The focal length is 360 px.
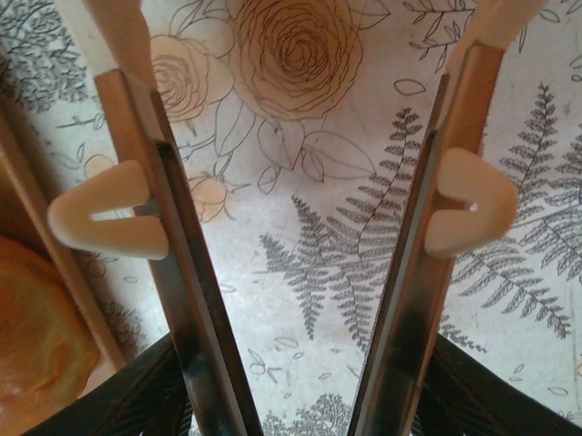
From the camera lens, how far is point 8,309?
0.380 feet

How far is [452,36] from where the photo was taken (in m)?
0.099

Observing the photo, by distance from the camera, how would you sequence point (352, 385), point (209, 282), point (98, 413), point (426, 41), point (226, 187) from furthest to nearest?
1. point (352, 385)
2. point (226, 187)
3. point (426, 41)
4. point (209, 282)
5. point (98, 413)

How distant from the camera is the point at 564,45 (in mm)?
97

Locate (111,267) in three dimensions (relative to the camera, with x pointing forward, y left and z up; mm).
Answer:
(141, 72, -20)

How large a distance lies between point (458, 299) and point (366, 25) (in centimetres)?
9.9

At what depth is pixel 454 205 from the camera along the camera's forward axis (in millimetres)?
64

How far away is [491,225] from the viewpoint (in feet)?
0.191

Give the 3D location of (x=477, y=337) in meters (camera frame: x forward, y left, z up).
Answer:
(0.135, -0.072, -0.046)

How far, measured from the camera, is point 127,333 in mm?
154

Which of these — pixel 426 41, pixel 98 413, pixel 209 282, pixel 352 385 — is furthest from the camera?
pixel 352 385

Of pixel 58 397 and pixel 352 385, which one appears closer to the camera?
pixel 58 397

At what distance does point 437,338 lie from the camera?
7.8 centimetres

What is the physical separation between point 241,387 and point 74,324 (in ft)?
0.302

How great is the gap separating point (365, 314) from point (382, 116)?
74mm

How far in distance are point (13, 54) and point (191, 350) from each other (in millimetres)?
114

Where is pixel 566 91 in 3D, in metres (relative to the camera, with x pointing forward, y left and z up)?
(0.101, -0.079, 0.036)

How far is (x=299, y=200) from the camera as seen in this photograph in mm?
122

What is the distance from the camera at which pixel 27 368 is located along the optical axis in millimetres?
118

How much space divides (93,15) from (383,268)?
0.359 ft

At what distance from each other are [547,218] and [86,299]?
6.63 inches

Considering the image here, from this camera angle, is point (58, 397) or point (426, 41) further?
point (58, 397)

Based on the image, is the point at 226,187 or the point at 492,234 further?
the point at 226,187
